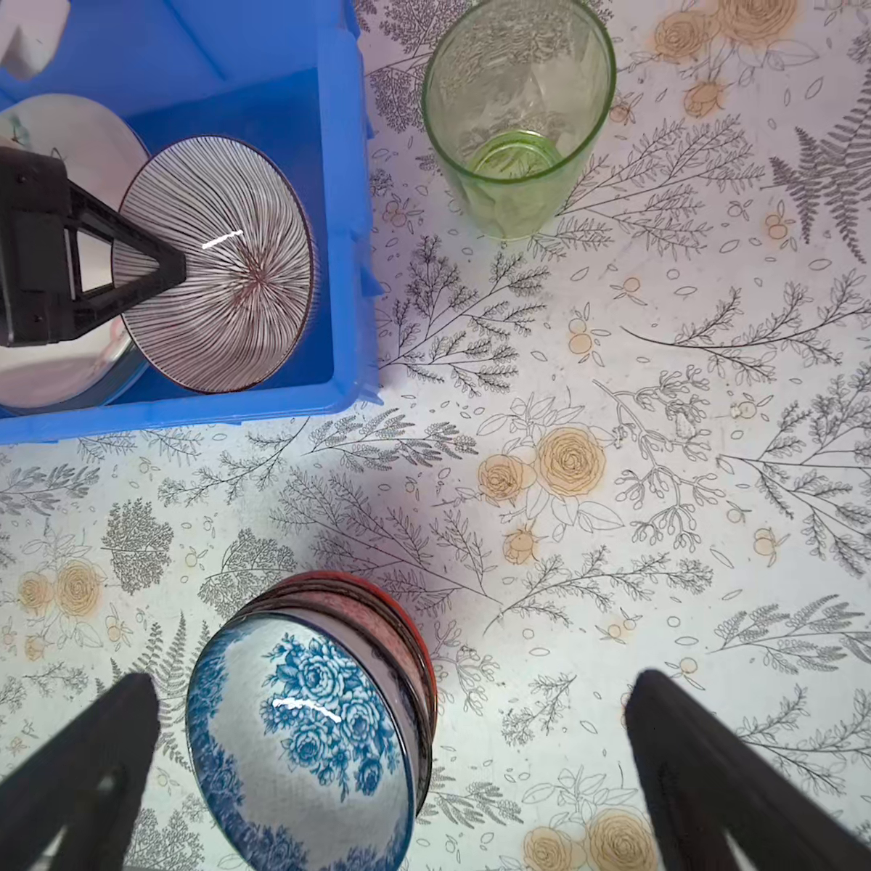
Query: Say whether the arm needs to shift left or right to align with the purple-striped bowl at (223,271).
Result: left
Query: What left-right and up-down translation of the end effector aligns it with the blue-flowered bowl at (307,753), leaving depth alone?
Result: left 4.2 cm, then down 17.0 cm
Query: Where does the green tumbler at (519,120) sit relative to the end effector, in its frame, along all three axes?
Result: right 8.1 cm, then up 10.8 cm, then forward 28.2 cm
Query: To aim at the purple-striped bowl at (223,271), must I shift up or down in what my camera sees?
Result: up
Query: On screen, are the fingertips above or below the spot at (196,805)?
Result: above
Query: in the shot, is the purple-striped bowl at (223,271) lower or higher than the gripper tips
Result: higher
